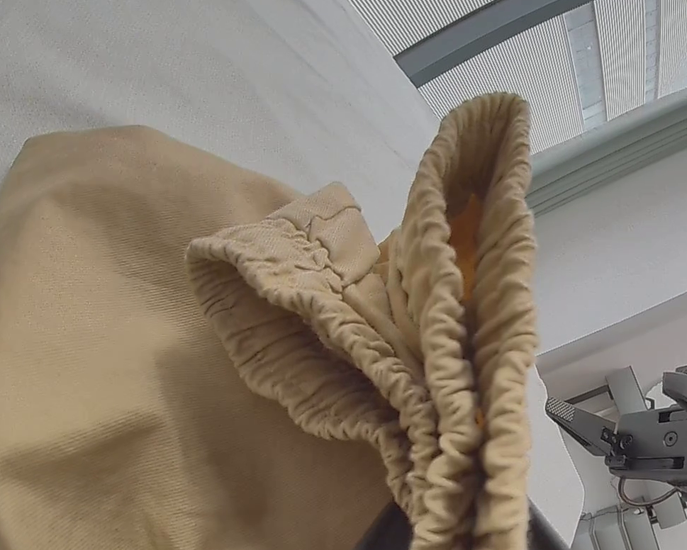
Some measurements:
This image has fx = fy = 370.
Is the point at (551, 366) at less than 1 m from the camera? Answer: No
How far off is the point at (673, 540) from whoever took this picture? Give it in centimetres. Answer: The camera is 126.5 cm from the point at (673, 540).
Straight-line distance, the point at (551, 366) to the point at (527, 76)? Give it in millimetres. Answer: Approximately 1752 mm.
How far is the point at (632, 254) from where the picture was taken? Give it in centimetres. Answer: Estimated at 154.4 cm.
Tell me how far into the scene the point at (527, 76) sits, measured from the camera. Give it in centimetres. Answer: Roughly 126.2 cm.
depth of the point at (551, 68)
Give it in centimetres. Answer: Somewhere near 122.3 cm.
